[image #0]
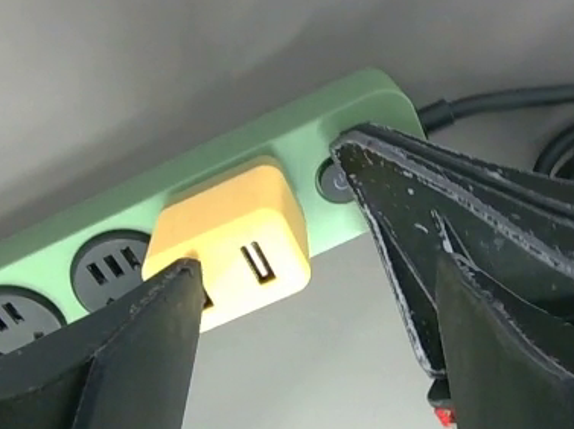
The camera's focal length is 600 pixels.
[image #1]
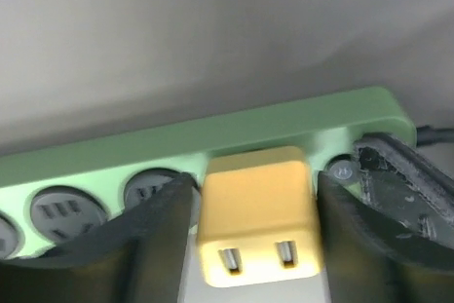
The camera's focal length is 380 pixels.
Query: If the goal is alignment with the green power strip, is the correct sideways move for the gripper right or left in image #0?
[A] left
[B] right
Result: [A] left
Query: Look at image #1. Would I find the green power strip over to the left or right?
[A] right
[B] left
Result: [A] right
